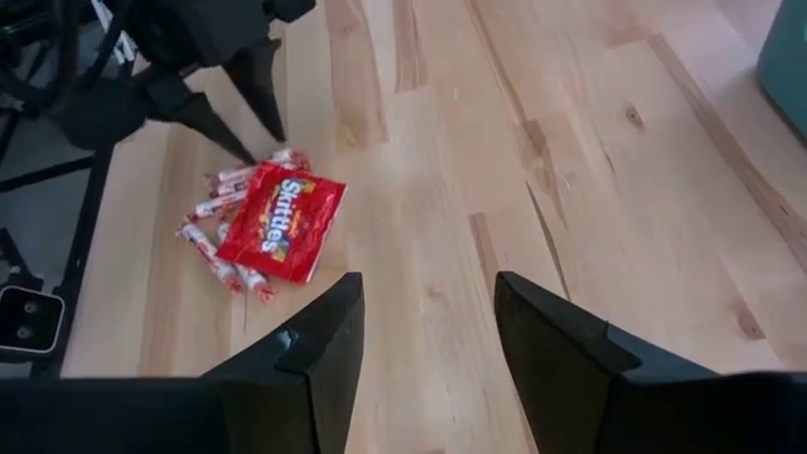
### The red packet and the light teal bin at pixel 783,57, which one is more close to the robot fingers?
the red packet

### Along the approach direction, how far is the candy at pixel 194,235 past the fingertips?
approximately 7.7 inches

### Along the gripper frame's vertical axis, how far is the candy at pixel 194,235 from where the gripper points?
down: 2.4 inches

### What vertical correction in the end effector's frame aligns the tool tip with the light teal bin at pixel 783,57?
up: 2.5 inches

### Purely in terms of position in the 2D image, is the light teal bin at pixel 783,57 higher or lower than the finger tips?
higher

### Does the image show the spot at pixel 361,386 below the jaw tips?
yes

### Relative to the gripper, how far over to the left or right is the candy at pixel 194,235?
left: 6.7 inches

